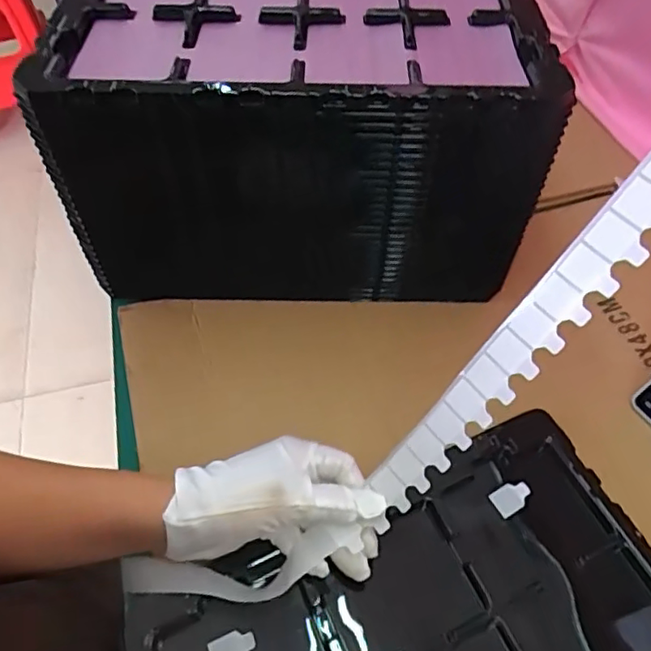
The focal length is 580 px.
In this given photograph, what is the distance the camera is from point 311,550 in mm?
376

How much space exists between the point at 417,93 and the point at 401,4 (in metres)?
0.116

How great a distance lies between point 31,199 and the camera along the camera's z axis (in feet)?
5.015

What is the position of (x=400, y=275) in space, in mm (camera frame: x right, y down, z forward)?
(66, -45, 506)

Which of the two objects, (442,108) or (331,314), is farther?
(331,314)

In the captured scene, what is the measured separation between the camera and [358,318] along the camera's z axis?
0.533 meters

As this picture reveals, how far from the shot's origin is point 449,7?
44.1 cm

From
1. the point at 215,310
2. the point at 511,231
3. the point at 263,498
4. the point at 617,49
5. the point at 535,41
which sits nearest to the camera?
the point at 263,498

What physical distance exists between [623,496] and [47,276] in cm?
152.6

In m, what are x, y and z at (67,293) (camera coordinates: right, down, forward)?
(-0.710, -0.089, 1.605)

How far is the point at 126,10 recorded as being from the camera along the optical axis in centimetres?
41.9

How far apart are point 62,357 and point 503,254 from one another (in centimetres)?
145.6

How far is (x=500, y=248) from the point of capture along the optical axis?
48.1 centimetres

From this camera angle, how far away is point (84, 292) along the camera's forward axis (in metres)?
1.608

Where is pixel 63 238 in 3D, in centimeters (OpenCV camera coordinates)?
(-70.6, -23.6, 156.0)

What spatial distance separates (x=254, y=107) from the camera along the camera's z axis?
367mm

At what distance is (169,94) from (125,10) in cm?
11.5

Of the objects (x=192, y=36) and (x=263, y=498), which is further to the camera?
(x=192, y=36)

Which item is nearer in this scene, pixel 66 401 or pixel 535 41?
pixel 535 41

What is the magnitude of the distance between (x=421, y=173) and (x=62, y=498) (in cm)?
31.7

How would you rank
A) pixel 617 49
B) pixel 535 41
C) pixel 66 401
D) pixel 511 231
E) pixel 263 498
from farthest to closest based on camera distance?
pixel 66 401
pixel 617 49
pixel 511 231
pixel 535 41
pixel 263 498

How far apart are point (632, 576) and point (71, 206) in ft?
1.558

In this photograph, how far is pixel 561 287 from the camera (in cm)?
30.1
